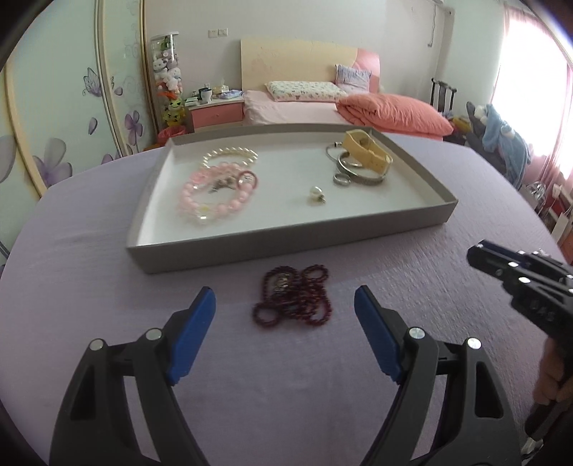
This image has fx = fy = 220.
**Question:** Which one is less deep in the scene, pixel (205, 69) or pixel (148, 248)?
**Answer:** Pixel (148, 248)

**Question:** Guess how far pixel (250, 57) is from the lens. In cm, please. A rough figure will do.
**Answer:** Around 149 cm

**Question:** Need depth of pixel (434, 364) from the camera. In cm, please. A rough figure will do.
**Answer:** Around 5 cm

